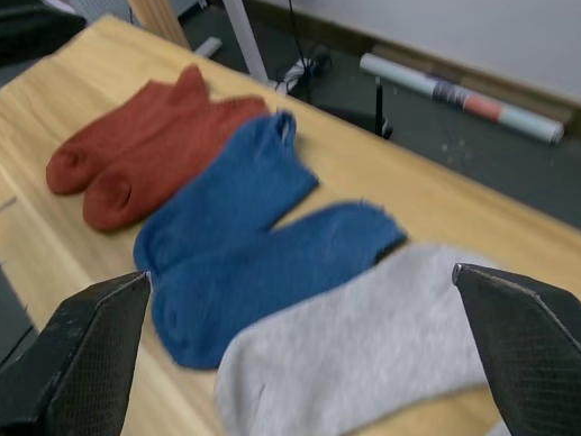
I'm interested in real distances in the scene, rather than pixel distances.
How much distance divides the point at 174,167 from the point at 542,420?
1.150 ft

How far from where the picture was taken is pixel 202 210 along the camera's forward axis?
339 mm

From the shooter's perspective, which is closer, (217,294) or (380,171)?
(217,294)

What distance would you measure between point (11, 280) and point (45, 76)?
327 millimetres

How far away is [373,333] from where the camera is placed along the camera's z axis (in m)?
0.26

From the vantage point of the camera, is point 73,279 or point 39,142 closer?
point 73,279

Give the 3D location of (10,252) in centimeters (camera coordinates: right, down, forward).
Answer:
(-25.3, 3.1, 38.1)

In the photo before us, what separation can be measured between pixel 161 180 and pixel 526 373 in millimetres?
341

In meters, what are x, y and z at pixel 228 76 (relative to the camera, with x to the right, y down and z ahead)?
(-0.064, -0.146, 0.459)

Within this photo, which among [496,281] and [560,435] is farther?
[496,281]

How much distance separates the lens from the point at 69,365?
2.39 inches

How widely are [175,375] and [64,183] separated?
0.24 metres

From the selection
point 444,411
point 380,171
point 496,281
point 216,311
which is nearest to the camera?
point 496,281

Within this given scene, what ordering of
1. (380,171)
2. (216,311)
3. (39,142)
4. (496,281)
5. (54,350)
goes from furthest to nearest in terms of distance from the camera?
(39,142), (380,171), (216,311), (496,281), (54,350)

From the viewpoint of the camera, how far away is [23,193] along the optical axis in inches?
16.90

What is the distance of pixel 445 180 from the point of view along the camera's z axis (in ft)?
1.05

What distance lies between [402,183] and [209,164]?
0.16 meters

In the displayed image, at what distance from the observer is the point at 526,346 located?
0.255ft

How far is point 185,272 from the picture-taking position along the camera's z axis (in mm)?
297

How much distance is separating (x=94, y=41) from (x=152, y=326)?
0.46m

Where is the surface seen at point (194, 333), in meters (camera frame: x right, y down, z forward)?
(-0.061, 0.074, 0.275)

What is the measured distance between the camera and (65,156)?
0.42 metres

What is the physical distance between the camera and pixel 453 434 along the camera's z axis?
0.745 feet
